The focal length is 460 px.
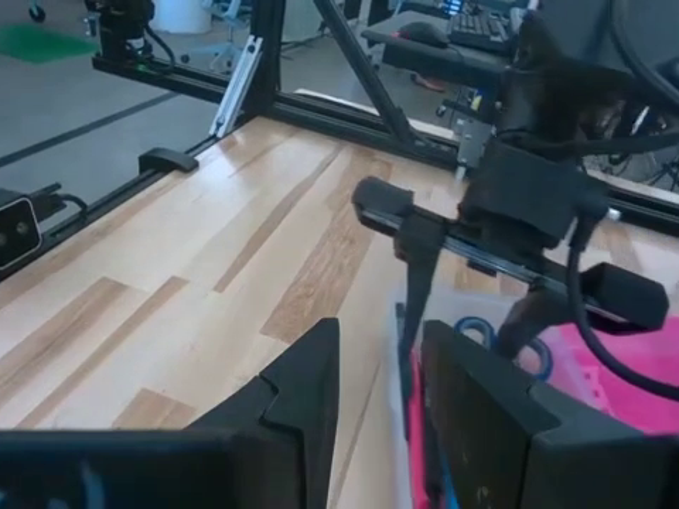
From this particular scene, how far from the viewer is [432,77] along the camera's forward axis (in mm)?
1071

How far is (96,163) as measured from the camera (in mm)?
2197

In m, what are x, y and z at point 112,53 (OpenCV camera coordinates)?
(-0.354, -0.314, 0.712)

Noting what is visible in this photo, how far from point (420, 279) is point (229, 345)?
0.463ft

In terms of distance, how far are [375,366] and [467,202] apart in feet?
0.444

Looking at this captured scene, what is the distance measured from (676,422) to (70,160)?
2.459 meters

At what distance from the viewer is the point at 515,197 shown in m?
0.246

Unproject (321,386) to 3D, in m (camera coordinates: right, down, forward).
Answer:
(-0.003, 0.021, 0.073)

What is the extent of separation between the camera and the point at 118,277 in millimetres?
353

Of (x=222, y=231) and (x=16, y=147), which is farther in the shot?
(x=16, y=147)

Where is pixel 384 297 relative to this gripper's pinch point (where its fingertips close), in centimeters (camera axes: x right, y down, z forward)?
(2.8, 1.8, 28.5)

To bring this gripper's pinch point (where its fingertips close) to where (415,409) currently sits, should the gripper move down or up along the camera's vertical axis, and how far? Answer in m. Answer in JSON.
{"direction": "down", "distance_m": 0.076}

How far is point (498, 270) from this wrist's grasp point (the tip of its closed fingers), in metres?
0.191

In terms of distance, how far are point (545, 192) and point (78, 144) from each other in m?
2.562

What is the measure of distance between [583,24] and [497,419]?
214mm

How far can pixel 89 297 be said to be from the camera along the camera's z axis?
1.086ft

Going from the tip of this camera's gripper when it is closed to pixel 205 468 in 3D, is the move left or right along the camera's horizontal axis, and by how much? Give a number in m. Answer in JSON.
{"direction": "left", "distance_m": 0.021}

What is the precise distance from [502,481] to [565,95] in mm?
221

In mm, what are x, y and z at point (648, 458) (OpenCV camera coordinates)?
(27, 18, 39)

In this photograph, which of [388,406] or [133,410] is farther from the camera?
[388,406]

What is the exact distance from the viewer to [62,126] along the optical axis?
244.5cm

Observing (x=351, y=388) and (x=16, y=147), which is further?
(x=16, y=147)

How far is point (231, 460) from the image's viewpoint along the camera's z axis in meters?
0.035

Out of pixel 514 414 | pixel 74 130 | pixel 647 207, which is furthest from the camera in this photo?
pixel 74 130

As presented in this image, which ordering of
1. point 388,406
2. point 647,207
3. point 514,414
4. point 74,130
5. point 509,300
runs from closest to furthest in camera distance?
point 514,414 → point 388,406 → point 509,300 → point 647,207 → point 74,130

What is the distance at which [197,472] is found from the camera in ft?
0.116

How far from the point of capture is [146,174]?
489 millimetres
